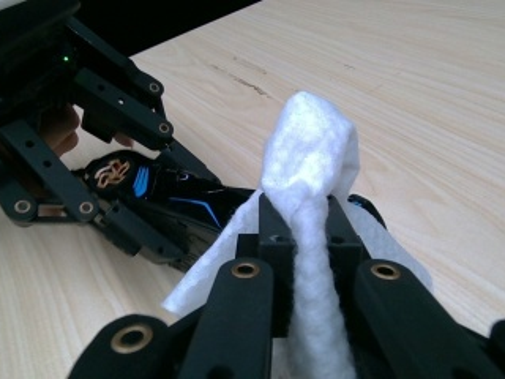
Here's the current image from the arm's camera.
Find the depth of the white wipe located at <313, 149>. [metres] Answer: 0.106
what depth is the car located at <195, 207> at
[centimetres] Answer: 13.8
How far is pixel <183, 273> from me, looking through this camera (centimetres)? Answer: 19.0
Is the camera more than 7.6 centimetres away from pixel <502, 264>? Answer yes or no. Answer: yes
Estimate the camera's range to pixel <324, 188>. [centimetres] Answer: 9.5
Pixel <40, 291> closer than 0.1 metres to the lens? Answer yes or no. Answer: no
